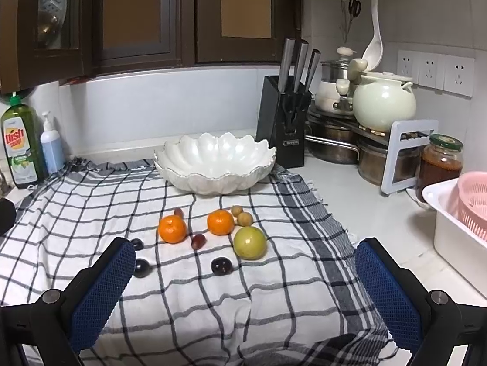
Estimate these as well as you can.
<question>Splitting the image with a vertical line between the jar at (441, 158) and the green-yellow fruit at (250, 239), is the green-yellow fruit at (250, 239) in the left or right part?</question>
<answer>Left.</answer>
<question>For the jar to have a larger x coordinate than the green-yellow fruit at (250, 239), which way must the x-axis increase across the image: right or left?</question>
<answer>Right.</answer>
<question>If the items were numbered upward starting from the bottom of the picture, which of the jar or the green-yellow fruit at (250, 239) gets the smaller number?</question>
<answer>The green-yellow fruit.</answer>
<question>Ranking the objects by how close they appear to the image's bottom edge, closest first, does the green-yellow fruit at (250, 239) rank above the knife block at (284, 111)?</question>
<answer>Yes.</answer>
<question>Comparing closeness to the camera, which of these claims is accurate: the green-yellow fruit at (250, 239) is nearer or the knife block at (284, 111) is nearer?</question>
<answer>The green-yellow fruit is nearer.</answer>
